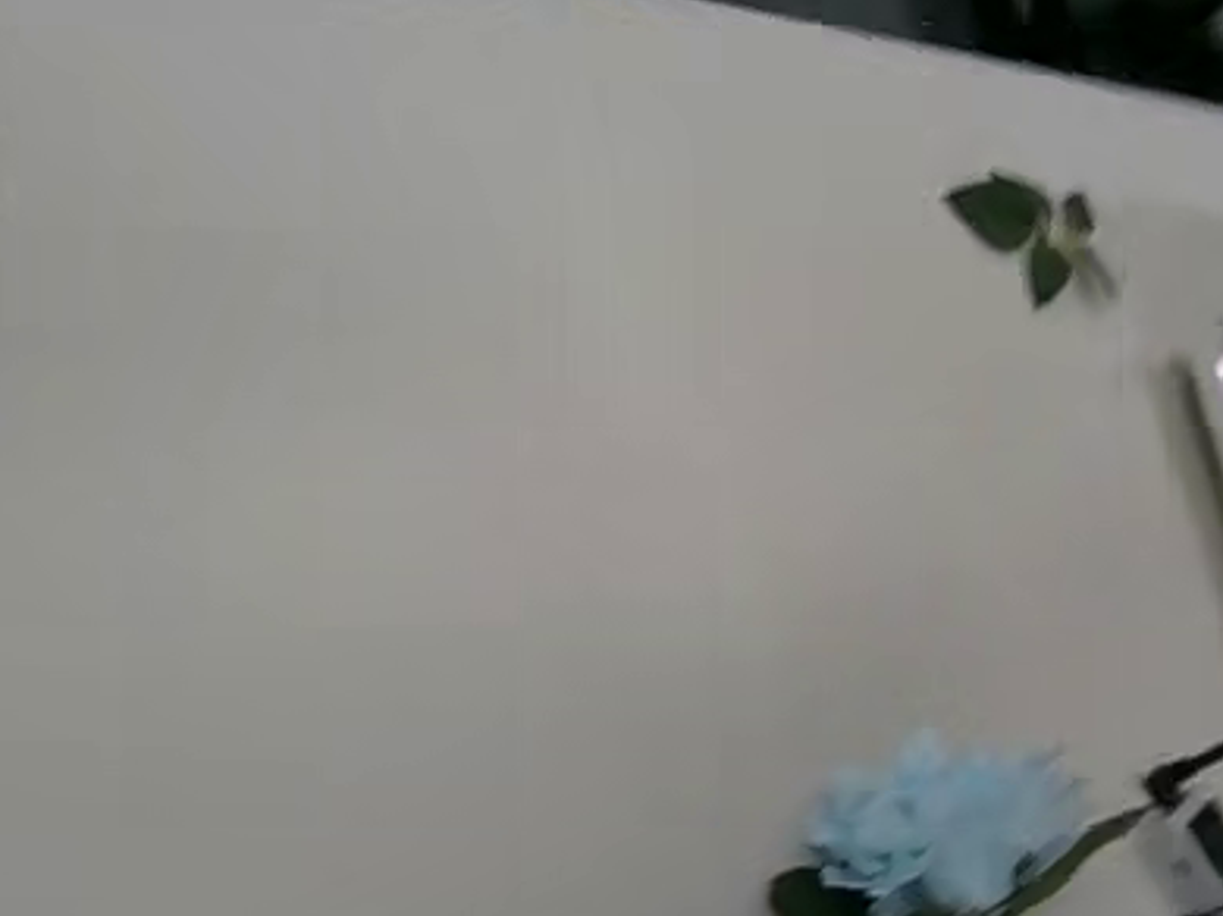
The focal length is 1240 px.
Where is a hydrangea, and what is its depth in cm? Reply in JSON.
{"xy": [936, 826], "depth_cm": 53.0}
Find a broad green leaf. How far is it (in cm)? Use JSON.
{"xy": [1001, 211], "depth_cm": 79.4}
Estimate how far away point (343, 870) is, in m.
0.440
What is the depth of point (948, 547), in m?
0.685
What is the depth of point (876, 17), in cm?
212.2
